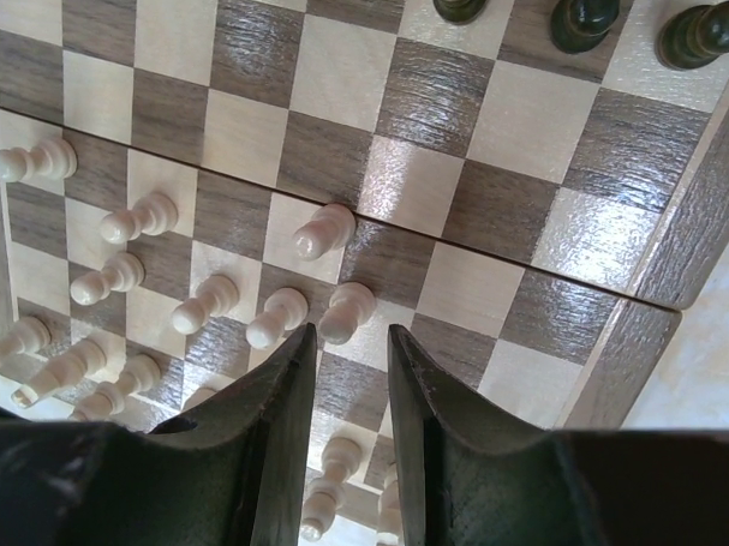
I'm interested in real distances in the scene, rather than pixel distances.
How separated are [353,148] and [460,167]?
0.118 feet

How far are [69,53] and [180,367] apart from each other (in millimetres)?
133

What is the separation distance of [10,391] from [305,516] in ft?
0.768

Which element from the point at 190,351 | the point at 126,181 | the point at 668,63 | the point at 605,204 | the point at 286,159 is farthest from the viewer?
the point at 190,351

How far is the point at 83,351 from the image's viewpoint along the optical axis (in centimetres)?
21.7

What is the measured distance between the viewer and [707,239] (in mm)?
140

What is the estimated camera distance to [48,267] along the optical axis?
21.2 centimetres

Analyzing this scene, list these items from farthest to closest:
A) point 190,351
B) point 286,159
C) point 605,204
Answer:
point 190,351
point 286,159
point 605,204

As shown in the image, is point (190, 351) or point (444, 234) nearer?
point (444, 234)

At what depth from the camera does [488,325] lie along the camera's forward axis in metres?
0.167

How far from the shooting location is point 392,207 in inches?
6.33

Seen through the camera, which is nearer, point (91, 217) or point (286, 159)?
point (286, 159)

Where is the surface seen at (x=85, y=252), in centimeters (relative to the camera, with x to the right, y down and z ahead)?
(-12.1, -0.9, 20.3)

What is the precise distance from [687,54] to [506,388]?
0.116 m

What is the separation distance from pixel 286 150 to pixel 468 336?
0.092 m

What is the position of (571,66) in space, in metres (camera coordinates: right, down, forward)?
(0.059, -0.059, 0.134)

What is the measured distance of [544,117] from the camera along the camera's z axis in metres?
0.140

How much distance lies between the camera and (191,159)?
174mm

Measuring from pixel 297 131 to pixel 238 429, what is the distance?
11.5 centimetres

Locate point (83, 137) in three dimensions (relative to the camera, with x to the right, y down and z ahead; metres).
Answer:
(-0.111, -0.053, 0.183)

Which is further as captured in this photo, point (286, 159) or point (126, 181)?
point (126, 181)

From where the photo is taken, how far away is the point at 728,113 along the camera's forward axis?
128mm

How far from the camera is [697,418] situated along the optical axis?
0.185 meters
